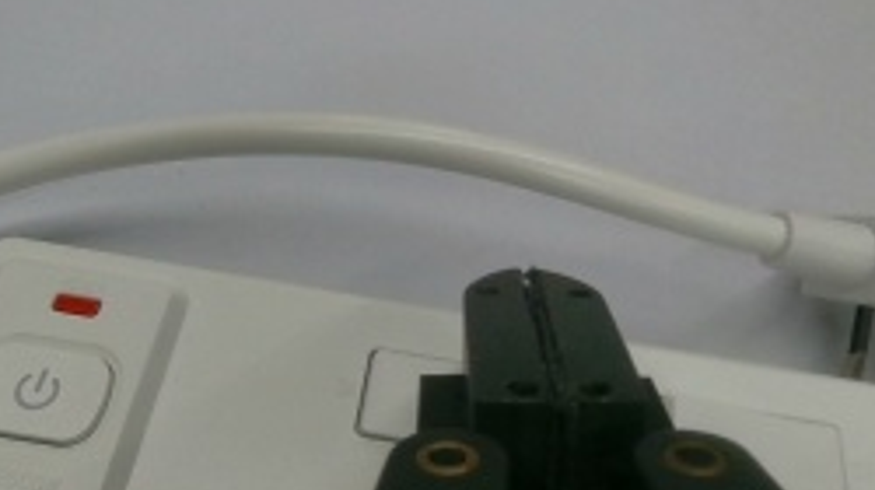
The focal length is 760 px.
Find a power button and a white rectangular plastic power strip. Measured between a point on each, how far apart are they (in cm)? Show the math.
Power button: at (43, 379), depth ~ 10.4 cm
White rectangular plastic power strip: at (155, 411), depth ~ 10.7 cm
Difference in the image plane ~ 1.5 cm
Depth difference = 10.7 - 10.4 = 0.3 cm
Total distance = sqrt(difference in the image plane**2 + depth difference**2) = sqrt(1.5**2 + 0.3**2) = 1.5 cm
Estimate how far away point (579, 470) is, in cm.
7.8
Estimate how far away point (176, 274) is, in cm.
11.7
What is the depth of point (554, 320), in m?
0.093
